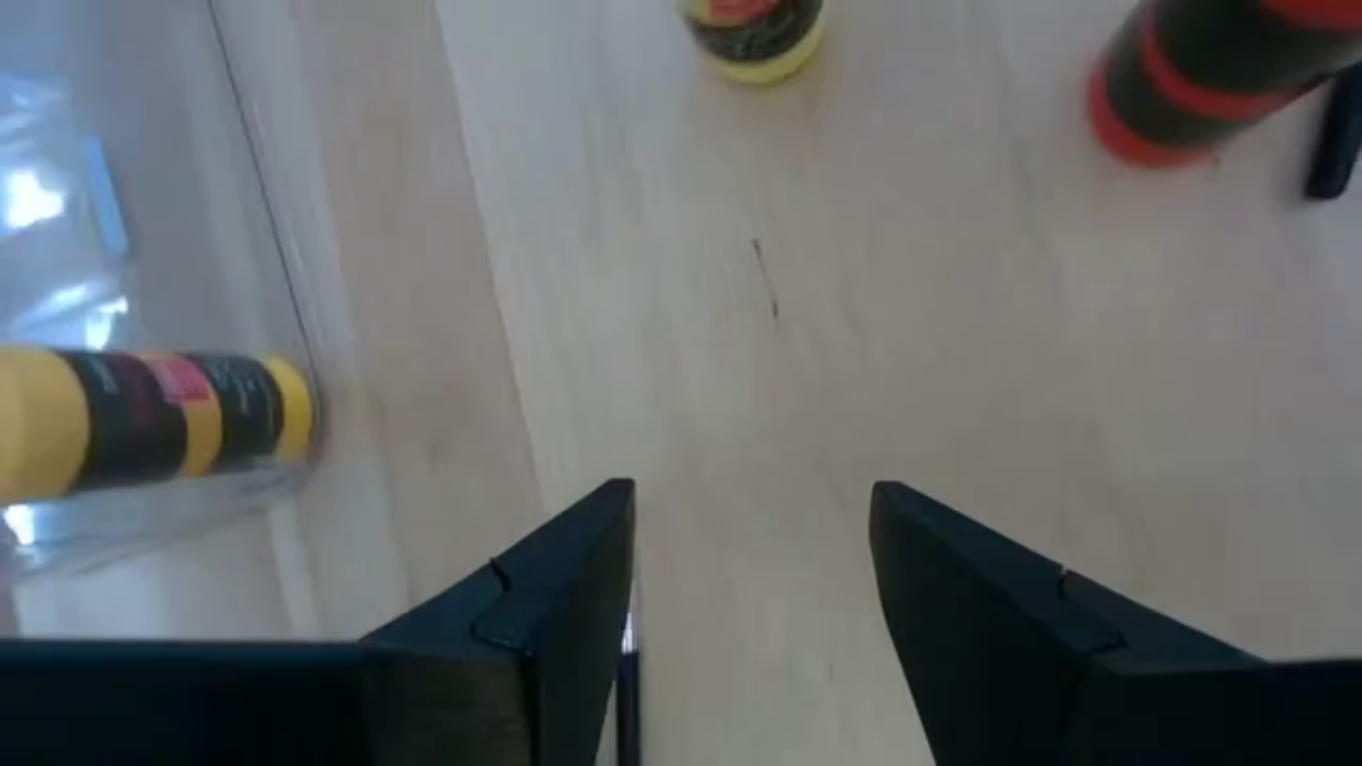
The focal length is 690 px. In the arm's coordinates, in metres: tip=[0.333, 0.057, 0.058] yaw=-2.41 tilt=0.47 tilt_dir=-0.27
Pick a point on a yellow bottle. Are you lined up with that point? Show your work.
Yellow bottle: pixel (160, 415)
Where the gripper would land: (798, 475)
Offset right in the image ≈ -0.143 m
Offset up in the image ≈ 0.016 m
Image right, in the arm's axes = (cos(yaw), sin(yaw)) = (cos(-2.41), sin(-2.41)) = (-0.744, -0.668)
Image up, in the arm's axes = (-sin(yaw), cos(yaw)) = (0.668, -0.744)
Move = offset right * image right + offset up * image up = -0.143 * (-0.744, -0.668) + 0.016 * (0.668, -0.744) = (0.117, 0.084) m
Goal = tip + move = (0.333, 0.057) + (0.117, 0.084) = (0.450, 0.141) m
Distance to move = sqrt(0.117^2 + 0.084^2) = 0.144 m
Lined up (within 0.02 m)? 0.144 >= 0.02, so no
